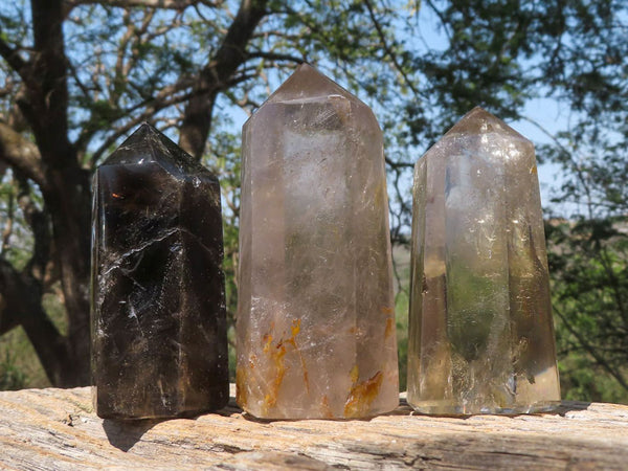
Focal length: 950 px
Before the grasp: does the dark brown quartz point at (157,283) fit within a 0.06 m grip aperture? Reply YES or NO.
YES.
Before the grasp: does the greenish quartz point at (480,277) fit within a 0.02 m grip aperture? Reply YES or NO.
NO.
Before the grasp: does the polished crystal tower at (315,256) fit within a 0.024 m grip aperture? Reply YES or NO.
NO.
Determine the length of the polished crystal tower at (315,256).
0.109 m.
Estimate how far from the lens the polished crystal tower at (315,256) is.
0.290 m.
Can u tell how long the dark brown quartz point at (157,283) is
0.092 m.
